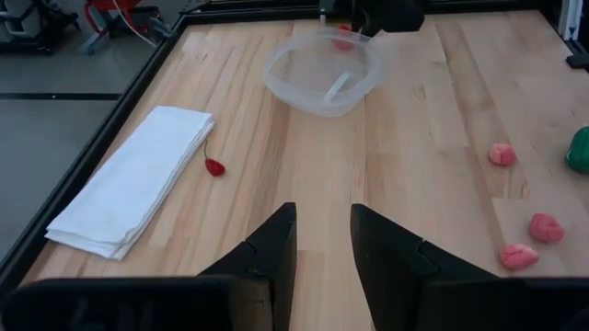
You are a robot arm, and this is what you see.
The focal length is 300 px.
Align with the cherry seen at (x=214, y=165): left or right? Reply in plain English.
To grasp the cherry seen at (x=214, y=165), the jaws have to slide left.
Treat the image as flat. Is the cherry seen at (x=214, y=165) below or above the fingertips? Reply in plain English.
In the image, the cherry seen at (x=214, y=165) is above the fingertips.
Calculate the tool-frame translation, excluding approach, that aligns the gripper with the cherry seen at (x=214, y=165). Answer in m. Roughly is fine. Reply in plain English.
Aligning the claw with the cherry seen at (x=214, y=165) in gripper coordinates takes 0.12m left and 0.08m down.
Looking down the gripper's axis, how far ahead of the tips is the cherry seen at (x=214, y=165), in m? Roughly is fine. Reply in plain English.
Only counting the approach direction, the cherry seen at (x=214, y=165) is forward of the fingertip plane by 0.28m.
